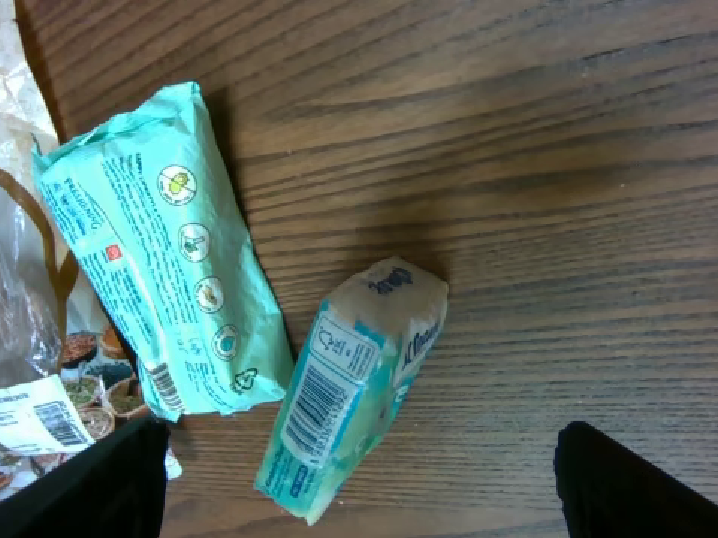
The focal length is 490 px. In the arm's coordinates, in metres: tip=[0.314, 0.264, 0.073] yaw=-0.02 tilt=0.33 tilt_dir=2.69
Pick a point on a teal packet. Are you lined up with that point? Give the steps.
Teal packet: at (380, 320)
Going straight down, the gripper lands at: (420, 352)
Error right in the picture ≈ -0.008 m
Error up in the picture ≈ 0.012 m
Picture right, in the arm's axes = (cos(yaw), sin(yaw)) = (cos(-0.02), sin(-0.02)) = (1.000, -0.020)
Picture up, in the arm's axes = (-sin(yaw), cos(yaw)) = (0.020, 1.000)
Move = error right × picture right + error up × picture up = -0.008 × (1.000, -0.020) + 0.012 × (0.020, 1.000) = (-0.008, 0.012) m
Target = tip + move = (0.314, 0.264) + (-0.008, 0.012) = (0.306, 0.276) m
Length of the move = √((-0.008)² + 0.012²) = 0.014 m
Lined up (within 0.02 m)? 0.014 < 0.02, so yes
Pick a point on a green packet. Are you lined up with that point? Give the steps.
Green packet: at (133, 186)
Going straight down, the gripper lands at: (420, 352)
Error right in the picture ≈ -0.101 m
Error up in the picture ≈ 0.040 m
Picture right, in the arm's axes = (cos(yaw), sin(yaw)) = (cos(-0.02), sin(-0.02)) = (1.000, -0.020)
Picture up, in the arm's axes = (-sin(yaw), cos(yaw)) = (0.020, 1.000)
Move = error right × picture right + error up × picture up = -0.101 × (1.000, -0.020) + 0.040 × (0.020, 1.000) = (-0.100, 0.042) m
Target = tip + move = (0.314, 0.264) + (-0.100, 0.042) = (0.214, 0.306) m
Length of the move = √((-0.100)² + 0.042²) = 0.108 m
Lined up (within 0.02 m)? 0.108 ≥ 0.02, so no
